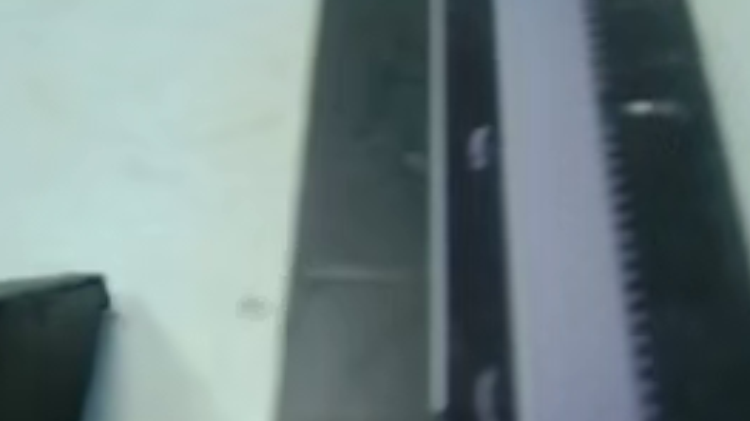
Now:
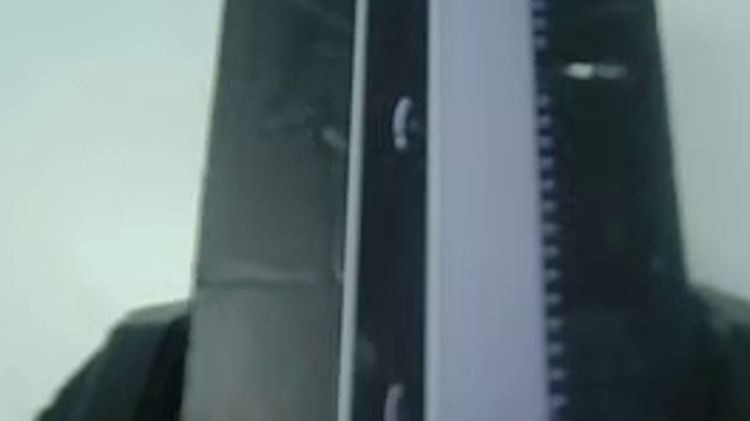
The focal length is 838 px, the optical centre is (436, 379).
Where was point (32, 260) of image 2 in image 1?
[13, 64]
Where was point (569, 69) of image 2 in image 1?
moved
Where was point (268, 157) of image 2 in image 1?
moved
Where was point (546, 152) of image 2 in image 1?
moved
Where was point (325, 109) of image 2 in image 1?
moved
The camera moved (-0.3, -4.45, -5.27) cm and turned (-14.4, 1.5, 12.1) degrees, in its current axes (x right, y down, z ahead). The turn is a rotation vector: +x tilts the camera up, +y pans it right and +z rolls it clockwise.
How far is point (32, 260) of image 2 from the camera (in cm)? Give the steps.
Match in image 1: (13, 64)
Lens distortion: small
With the camera's turn undone = (13, 64) rotated by (14.4, -1.5, -12.1) degrees = (-160, -94)
Parallax in y = -94 - 260 = -354 px
Pixels from centre = -94 - 379 = -473 px
Depth = (focal length * move down - pixels from centre * move ahead) / parallax = (838 * (-4.45) - (-473) * (-5.27)) / (-354) = (-3729.1 - 2492.71) / (-354) = -6221.81 / (-354) = 17.6 cm
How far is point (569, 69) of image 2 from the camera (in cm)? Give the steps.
Match in image 1: it moved, so can't triangulate
Depth by eye: about 10.3 cm
